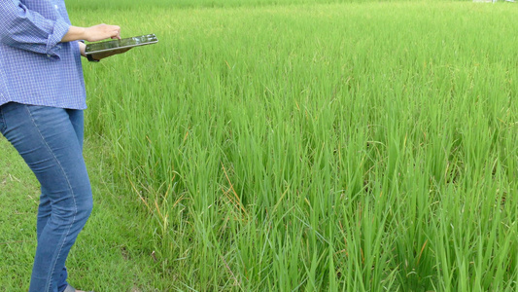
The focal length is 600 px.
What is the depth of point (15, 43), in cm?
171.6
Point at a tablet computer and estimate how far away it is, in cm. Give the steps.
Pixel: (120, 44)
Endpoints: (85, 50), (156, 38)
Span in the image = √((156 − 85)² + (50 − 38)²) = 72 px
Physical span ≈ 23.5 cm
Distance = focal length × physical span ÷ span in the image = 600 × 23.5 ÷ 72 = 195.8 cm
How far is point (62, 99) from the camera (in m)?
1.809
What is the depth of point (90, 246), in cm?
237.1
